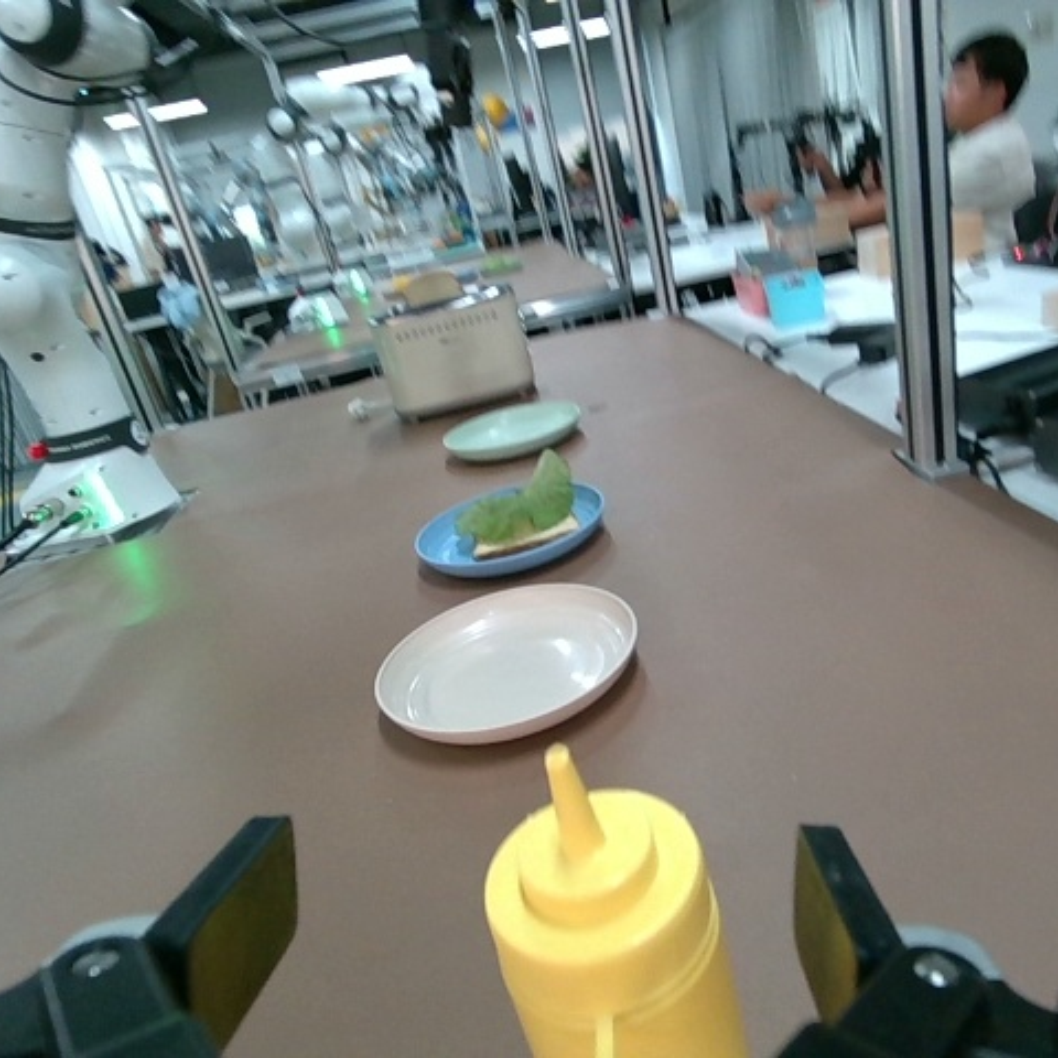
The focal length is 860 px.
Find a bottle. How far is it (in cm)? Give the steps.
Position in the image: (600, 902)
Endpoints: (493, 934), (711, 888)
Size in pixels = √((711 - 493)² + (934 - 888)²) = 223 px
Physical size ≈ 5.5 cm
Depth = focal length × physical size / size in pixels = 860 × 5.5 / 223 = 21.2 cm
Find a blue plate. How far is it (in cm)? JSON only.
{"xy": [439, 545], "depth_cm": 87.2}
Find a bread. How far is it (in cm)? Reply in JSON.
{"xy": [567, 527], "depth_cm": 84.4}
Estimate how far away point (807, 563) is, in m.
0.718
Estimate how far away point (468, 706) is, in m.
0.609
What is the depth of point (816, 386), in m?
1.202
